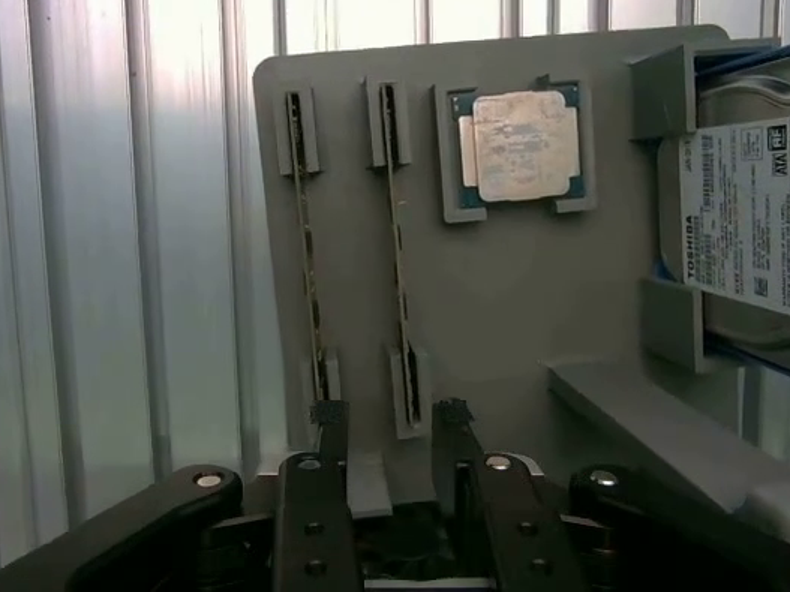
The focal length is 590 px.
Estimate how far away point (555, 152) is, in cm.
24.1
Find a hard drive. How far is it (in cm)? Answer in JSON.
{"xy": [748, 210], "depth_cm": 19.8}
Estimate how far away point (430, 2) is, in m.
0.254
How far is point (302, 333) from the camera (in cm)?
25.5
